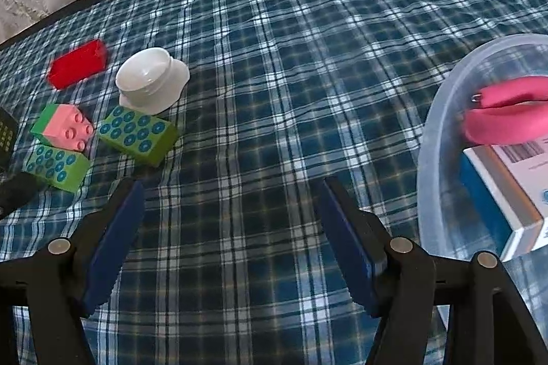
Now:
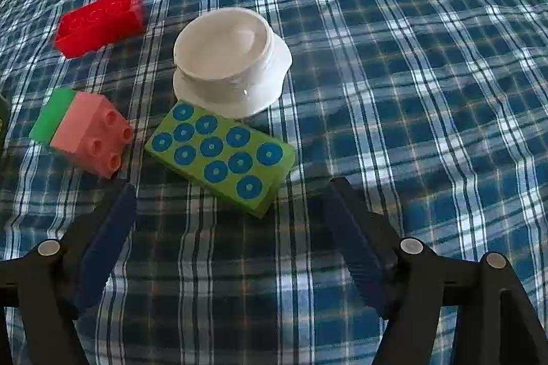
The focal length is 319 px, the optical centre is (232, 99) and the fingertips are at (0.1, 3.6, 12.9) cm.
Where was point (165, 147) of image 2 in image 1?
[106, 131]
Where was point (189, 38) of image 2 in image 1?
[125, 68]
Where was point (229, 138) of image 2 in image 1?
[139, 122]
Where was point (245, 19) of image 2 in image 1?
[157, 53]
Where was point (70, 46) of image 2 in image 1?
[58, 80]
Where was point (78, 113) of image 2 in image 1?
[59, 116]
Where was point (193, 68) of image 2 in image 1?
[124, 85]
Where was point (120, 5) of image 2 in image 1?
[90, 50]
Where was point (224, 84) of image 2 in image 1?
[141, 94]
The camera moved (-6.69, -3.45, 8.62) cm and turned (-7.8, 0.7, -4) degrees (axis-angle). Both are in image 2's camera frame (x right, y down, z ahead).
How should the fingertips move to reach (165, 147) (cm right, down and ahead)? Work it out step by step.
In image 1: (106, 131)
Lens distortion: small
Without the rotation = (106, 131) rotated by (7.8, -0.7, 4) degrees = (101, 79)
Shift in y = 79 - 147 = -68 px
Pixels from centre = 79 - 99 = -20 px
Depth = (focal length * move down - pixels from centre * move ahead) / shift = (319 * (-3.45) - (-20) * 8.62) / (-68) = (-1100.55 - (-172.4)) / (-68) = -928.15 / (-68) = 13.6 cm
Right of the camera = (x - centre x) * depth / focal length = (165 - 232) * 13.6 / 319 = -2.9 cm
Down from the camera = (y - centre y) * depth / focal length = (147 - 99) * 13.6 / 319 = 2.0 cm
From the fingertips = (right, down, depth) - fingertips = (-2.9, 2.0, 13.6) - (0.1, 3.6, 12.9) = (-3.0, -1.6, 0.7) cm
Between the fingers? maybe
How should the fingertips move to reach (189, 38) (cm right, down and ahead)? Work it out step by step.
In image 1: (125, 68)
Lens distortion: too large to triangulate
Depth ~ 16.2 cm
Right of the camera = (x - centre x) * depth / focal length = (189 - 232) * 16.2 / 319 = -2.2 cm
Down from the camera = (y - centre y) * depth / focal length = (38 - 99) * 16.2 / 319 = -3.1 cm
From the fingertips = (right, down, depth) - fingertips = (-2.2, -3.1, 16.2) - (0.1, 3.6, 12.9) = (-2.3, -6.7, 3.3) cm
Between the fingers? no
